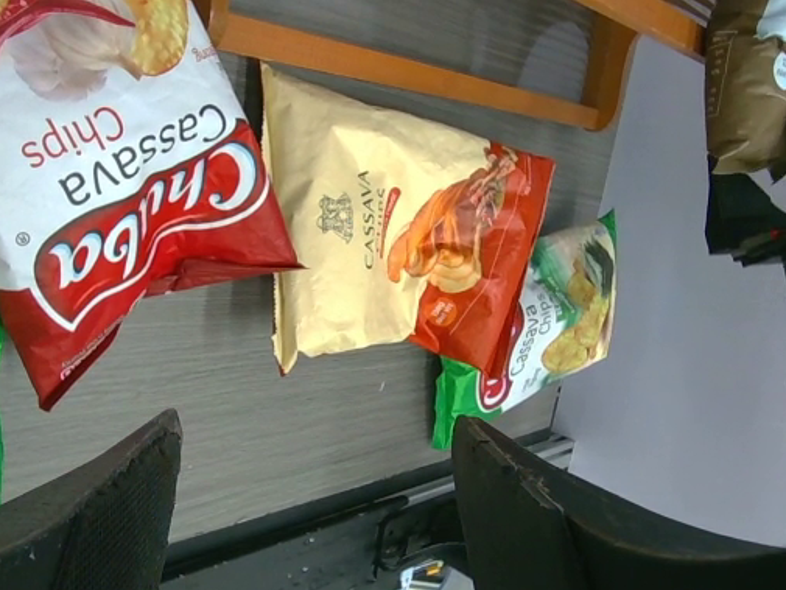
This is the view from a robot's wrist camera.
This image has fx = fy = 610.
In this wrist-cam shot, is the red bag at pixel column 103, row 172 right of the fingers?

no

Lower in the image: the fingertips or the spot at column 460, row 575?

the spot at column 460, row 575

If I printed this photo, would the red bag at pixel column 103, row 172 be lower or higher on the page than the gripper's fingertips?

higher

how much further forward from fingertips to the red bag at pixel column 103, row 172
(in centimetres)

13.5 centimetres

